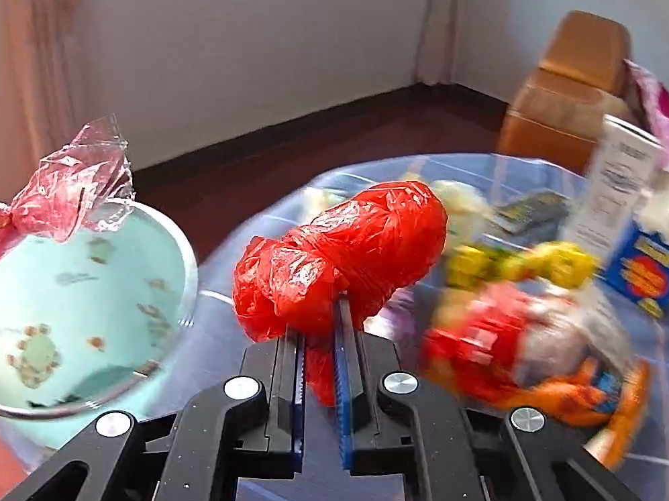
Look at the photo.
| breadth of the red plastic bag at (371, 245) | 3.7 cm. |
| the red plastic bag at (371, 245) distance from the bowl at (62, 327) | 40.1 cm. |
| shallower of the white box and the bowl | The white box. |
